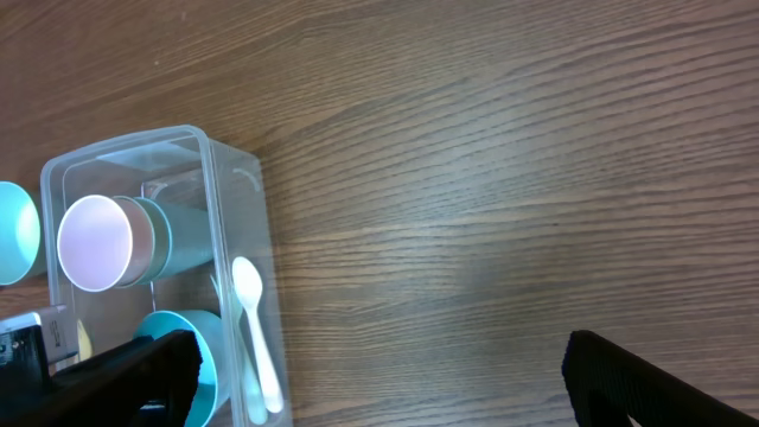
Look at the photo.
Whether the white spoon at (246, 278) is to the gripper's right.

No.

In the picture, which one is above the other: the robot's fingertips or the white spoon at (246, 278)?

The white spoon at (246, 278).

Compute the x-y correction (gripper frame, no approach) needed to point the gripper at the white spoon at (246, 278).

Left by 5 inches, down by 6 inches.

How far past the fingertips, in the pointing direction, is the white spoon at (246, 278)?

10 inches.

